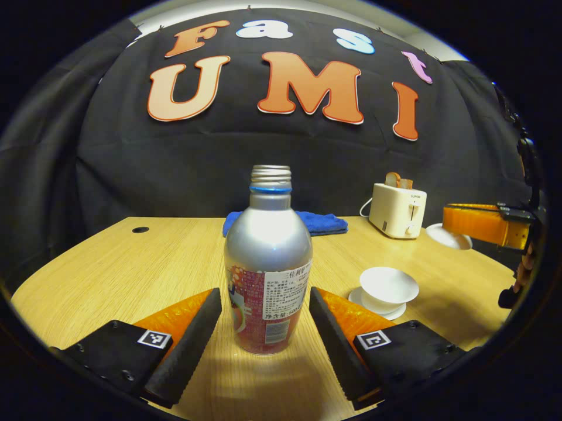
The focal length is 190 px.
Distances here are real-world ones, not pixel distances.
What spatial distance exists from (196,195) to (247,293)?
1.774 feet

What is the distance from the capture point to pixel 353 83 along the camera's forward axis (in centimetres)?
51.5

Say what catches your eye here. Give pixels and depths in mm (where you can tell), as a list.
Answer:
- wooden table [150, 263]: 287 mm
- silver water bottle [268, 263]
- white teacup [388, 286]

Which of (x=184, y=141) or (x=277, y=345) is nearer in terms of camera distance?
(x=277, y=345)

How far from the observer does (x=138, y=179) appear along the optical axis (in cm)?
50.2

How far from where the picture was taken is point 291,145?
1.893ft

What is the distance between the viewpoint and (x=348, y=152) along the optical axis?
2.049 feet

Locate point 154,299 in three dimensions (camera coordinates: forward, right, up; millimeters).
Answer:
(196, -180, -148)

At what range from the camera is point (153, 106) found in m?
0.44

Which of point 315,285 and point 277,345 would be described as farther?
point 315,285

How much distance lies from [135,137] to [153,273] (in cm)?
53.6

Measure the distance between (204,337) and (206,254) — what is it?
0.954 feet

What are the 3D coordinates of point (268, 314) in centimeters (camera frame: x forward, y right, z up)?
(11.8, -0.7, -8.7)

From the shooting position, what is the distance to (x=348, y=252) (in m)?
0.41

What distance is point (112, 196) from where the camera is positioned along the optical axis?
48.9 cm

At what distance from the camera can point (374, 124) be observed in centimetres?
58.6

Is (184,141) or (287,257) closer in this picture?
(287,257)

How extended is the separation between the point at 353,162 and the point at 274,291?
2.147 feet
